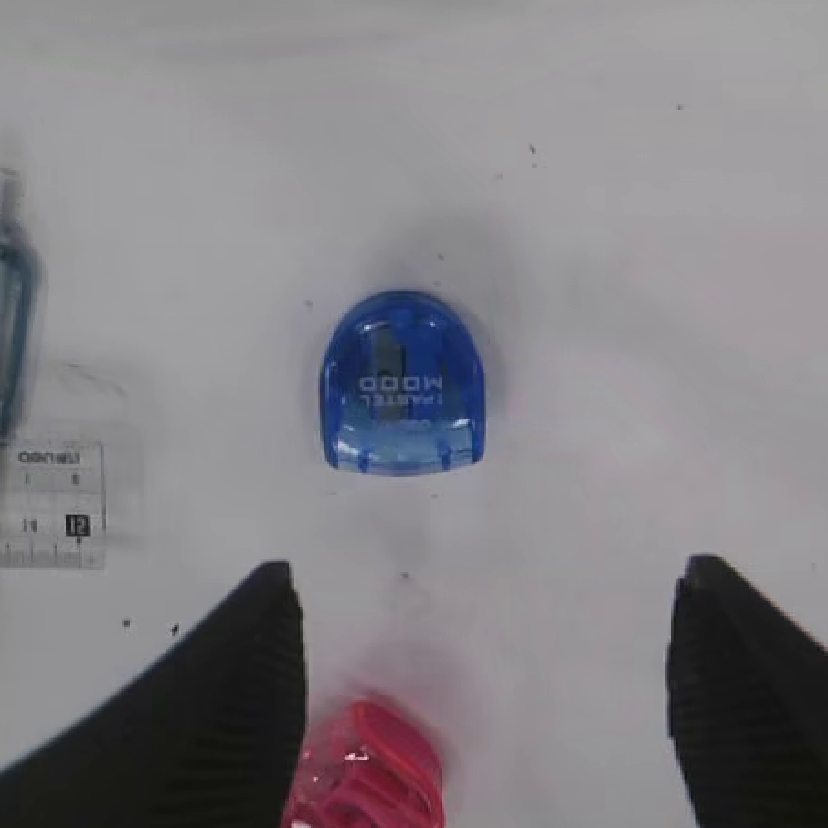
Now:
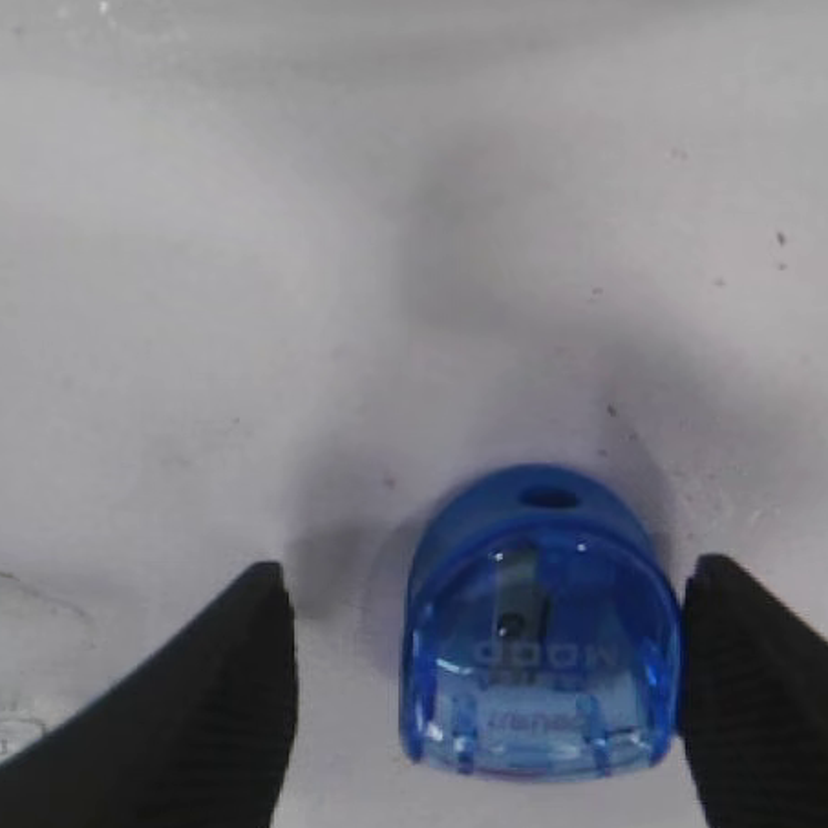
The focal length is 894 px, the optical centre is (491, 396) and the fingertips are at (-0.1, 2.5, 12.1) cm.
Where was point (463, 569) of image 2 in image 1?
[351, 336]
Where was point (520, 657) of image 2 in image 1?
[386, 385]
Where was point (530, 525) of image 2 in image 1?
[388, 307]
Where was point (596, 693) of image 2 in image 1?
[437, 414]
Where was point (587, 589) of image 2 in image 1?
[425, 342]
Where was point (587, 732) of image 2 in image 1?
[436, 445]
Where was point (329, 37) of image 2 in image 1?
out of view
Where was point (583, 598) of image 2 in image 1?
[424, 348]
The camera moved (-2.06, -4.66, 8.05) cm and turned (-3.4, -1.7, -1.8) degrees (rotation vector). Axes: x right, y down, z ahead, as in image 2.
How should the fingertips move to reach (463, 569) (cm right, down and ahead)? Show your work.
Same point in image 1: (351, 336)
Lens distortion: small
With the camera's turn undone = (351, 336) rotated by (3.4, 1.7, 1.8) degrees = (380, 279)
Parallax in y = 279 - 569 = -290 px
Pixels from centre = 279 - 396 = -117 px
Depth = (focal length * move down - pixels from centre * move ahead) / parallax = (894 * (-4.66) - (-117) * 8.05) / (-290) = (-4166.04 - (-941.85)) / (-290) = -3224.19 / (-290) = 11.1 cm
Right of the camera = (x - centre x) * depth / focal length = (463 - 491) * 11.1 / 894 = -0.3 cm
Down from the camera = (y - centre y) * depth / focal length = (569 - 396) * 11.1 / 894 = 2.1 cm
From the fingertips = (right, down, depth) - fingertips = (-0.3, 2.1, 11.1) - (-0.1, 2.5, 12.1) = (-0.2, -0.4, -1.0) cm
Between the fingers? yes
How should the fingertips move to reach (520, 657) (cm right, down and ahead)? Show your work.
Same point in image 1: (386, 385)
Lens distortion: small
With the camera's turn undone = (386, 385) rotated by (3.4, 1.7, 1.8) degrees = (414, 329)
Parallax in y = 329 - 657 = -328 px
Pixels from centre = 329 - 396 = -67 px
Depth = (focal length * move down - pixels from centre * move ahead) / parallax = (894 * (-4.66) - (-67) * 8.05) / (-328) = (-4166.04 - (-539.35)) / (-328) = -3626.69 / (-328) = 11.1 cm
Right of the camera = (x - centre x) * depth / focal length = (520 - 491) * 11.1 / 894 = 0.4 cm
Down from the camera = (y - centre y) * depth / focal length = (657 - 396) * 11.1 / 894 = 3.2 cm
From the fingertips = (right, down, depth) - fingertips = (0.4, 3.2, 11.1) - (-0.1, 2.5, 12.1) = (0.5, 0.7, -1.0) cm
Between the fingers? yes
